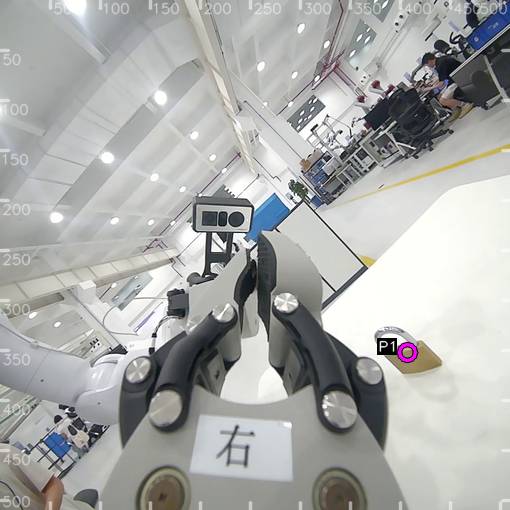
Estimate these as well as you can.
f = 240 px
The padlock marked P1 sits 23.8 centimetres from the camera.
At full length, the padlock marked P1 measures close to 6.3 centimetres.
